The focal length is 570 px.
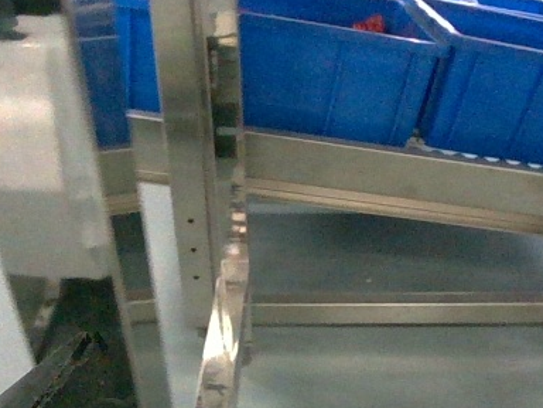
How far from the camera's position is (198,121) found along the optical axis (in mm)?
716

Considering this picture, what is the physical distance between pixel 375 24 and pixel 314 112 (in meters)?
0.31

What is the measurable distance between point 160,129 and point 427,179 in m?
0.39

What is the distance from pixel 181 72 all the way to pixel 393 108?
0.32 metres

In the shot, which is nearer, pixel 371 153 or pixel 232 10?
pixel 232 10

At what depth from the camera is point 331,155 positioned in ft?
2.68

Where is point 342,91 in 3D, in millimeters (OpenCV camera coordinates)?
(103, -162, 821)

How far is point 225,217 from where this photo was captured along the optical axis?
0.74 metres

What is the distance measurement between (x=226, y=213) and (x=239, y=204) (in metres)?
0.02

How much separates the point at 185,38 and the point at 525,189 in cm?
53.5

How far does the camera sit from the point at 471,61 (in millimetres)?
801

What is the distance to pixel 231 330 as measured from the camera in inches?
25.63

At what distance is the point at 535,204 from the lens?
2.801 ft

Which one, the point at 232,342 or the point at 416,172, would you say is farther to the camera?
the point at 416,172

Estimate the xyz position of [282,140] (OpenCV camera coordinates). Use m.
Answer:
(0.015, -0.088, 0.803)

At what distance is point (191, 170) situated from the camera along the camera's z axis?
29.62 inches

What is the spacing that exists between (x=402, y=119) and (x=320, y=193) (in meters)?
0.16

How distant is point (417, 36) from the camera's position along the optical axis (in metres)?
0.92

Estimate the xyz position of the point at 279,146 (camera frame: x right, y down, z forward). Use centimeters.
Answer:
(1.1, -8.1, 81.0)

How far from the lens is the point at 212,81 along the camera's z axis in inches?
25.03
